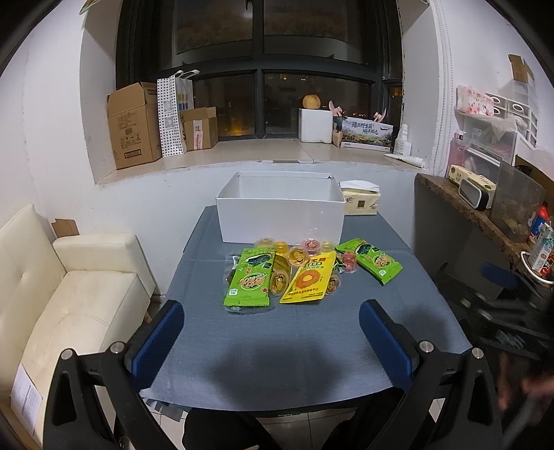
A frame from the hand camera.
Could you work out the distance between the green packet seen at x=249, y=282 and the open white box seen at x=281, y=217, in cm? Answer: 17.0
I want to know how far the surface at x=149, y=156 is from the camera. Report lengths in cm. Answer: 79.4
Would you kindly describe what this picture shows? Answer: Two blue and black robot arms reach over a grey table holding colourful packets and a white container, in a room with a dark-framed window and a cream seat.
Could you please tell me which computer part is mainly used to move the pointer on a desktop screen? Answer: The mouse
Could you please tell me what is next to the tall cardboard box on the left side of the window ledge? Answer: A white patterned paper bag is next to the tall cardboard box.
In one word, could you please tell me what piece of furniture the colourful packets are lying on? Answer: Table
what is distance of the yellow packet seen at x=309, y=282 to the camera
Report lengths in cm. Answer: 36.6
